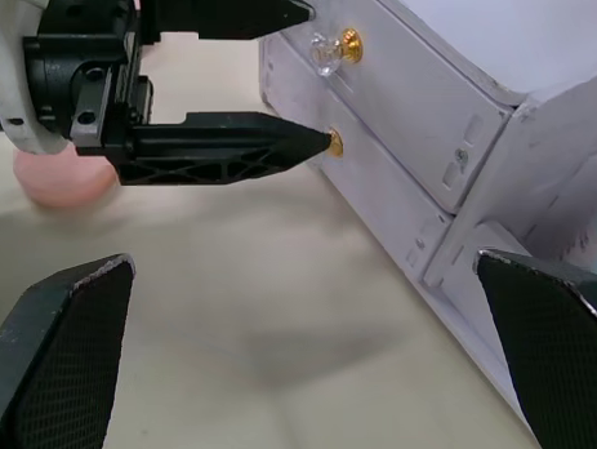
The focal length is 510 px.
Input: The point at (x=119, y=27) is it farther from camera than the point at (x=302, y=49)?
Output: nope
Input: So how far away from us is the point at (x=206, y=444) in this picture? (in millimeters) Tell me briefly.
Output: 193 millimeters or so.
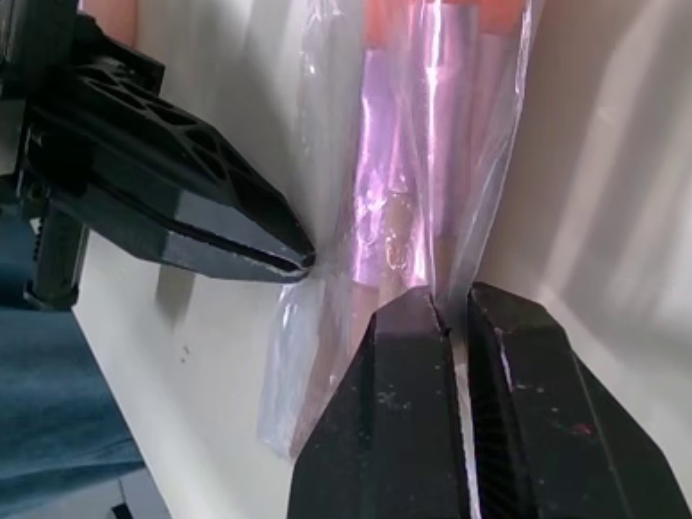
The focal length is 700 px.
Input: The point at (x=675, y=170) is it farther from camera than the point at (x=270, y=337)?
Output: nope
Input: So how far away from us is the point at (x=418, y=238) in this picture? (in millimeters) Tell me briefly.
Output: 109 millimeters or so.
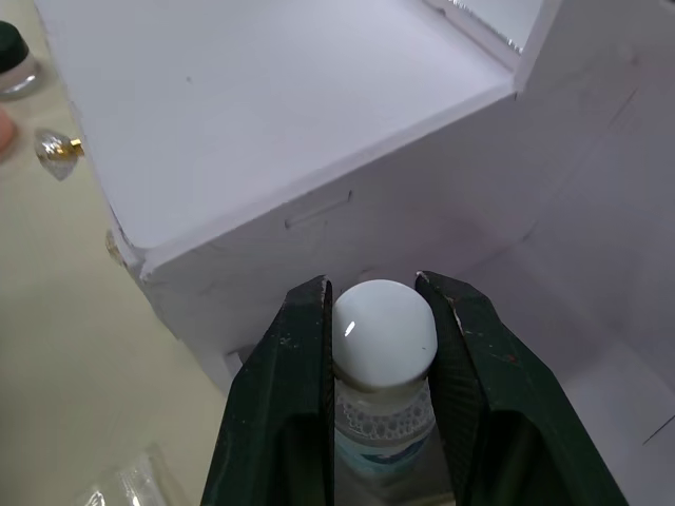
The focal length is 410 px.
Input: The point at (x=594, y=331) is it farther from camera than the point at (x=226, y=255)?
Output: yep
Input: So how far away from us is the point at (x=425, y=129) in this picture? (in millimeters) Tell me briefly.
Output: 105 millimeters or so.
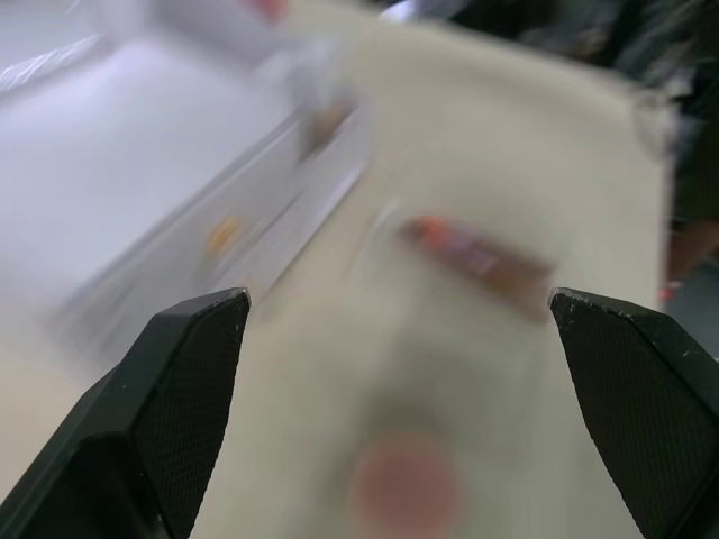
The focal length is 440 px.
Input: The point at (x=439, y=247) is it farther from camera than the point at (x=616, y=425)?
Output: yep
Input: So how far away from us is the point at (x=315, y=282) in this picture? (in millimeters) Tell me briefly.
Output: 321 millimeters or so.
